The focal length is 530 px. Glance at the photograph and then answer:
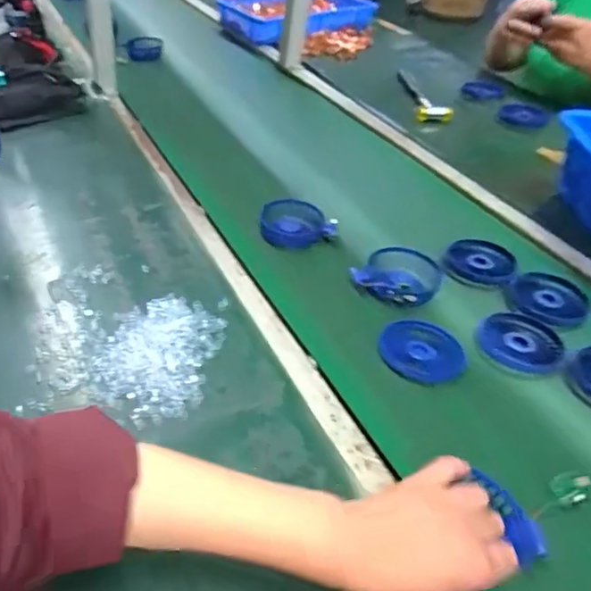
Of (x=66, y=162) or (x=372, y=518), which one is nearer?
(x=372, y=518)

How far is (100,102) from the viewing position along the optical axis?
100.7 centimetres

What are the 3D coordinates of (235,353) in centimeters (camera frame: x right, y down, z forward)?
(-7.5, 6.5, 59.4)

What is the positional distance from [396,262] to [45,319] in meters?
0.451

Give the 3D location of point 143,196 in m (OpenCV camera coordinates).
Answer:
(-0.241, -0.153, 0.791)

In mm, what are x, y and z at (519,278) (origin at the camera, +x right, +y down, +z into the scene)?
(264, -20, 772)

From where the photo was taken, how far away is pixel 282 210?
2.620 feet

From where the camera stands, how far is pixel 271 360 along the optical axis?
0.593 metres

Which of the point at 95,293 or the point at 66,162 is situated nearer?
the point at 95,293

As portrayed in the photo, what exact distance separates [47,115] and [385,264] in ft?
2.304

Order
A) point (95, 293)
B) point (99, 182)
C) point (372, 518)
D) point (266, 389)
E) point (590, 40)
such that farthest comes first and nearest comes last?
point (590, 40) > point (99, 182) > point (95, 293) > point (266, 389) > point (372, 518)

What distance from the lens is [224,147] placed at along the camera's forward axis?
1.007 metres

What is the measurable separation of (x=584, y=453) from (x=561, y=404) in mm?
53

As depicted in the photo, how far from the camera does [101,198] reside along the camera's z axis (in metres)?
0.777

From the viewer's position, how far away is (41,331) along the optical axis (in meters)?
0.572

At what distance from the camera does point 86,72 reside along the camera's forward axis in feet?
3.887

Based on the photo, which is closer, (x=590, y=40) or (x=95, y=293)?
(x=95, y=293)

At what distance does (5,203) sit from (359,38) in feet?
3.395

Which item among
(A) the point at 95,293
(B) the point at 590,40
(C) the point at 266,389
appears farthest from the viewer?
(B) the point at 590,40

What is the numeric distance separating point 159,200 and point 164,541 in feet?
1.819

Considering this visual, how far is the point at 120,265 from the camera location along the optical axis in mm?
676

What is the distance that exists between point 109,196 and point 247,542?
0.585m

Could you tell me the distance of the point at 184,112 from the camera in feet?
3.513
